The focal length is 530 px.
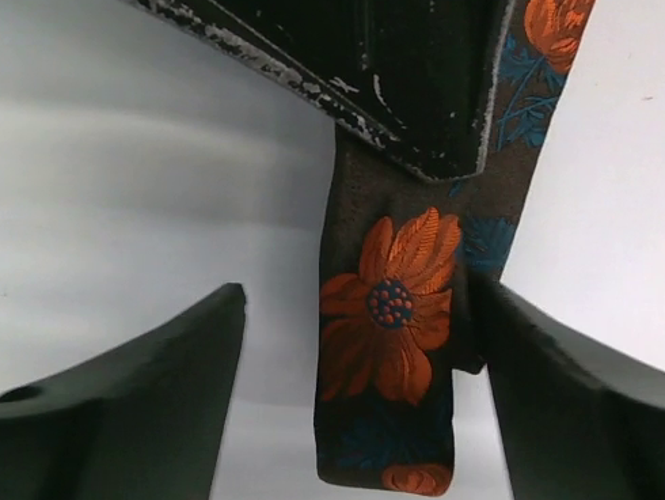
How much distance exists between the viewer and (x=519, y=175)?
0.430 ft

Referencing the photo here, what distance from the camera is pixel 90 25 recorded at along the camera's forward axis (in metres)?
0.14

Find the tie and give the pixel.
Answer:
(387, 311)

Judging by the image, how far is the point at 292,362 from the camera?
0.551 feet

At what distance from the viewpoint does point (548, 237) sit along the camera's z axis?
145 mm

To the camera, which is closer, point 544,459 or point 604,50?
point 544,459

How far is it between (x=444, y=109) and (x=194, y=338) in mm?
68

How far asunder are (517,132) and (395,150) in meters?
0.04

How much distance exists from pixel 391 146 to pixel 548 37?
0.05 metres

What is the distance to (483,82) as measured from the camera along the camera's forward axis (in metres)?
0.09

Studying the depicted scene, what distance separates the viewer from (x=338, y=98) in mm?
90

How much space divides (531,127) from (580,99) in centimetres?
1.7

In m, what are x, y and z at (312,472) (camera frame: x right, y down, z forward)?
(-0.006, 0.077, 0.184)

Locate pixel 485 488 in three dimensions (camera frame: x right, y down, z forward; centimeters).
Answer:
(5.3, 8.3, 18.0)

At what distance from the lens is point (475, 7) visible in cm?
8.1

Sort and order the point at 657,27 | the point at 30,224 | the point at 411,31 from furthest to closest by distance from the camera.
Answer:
the point at 30,224, the point at 657,27, the point at 411,31

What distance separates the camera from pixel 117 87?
5.57 inches

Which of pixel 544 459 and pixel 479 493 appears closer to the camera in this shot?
pixel 544 459
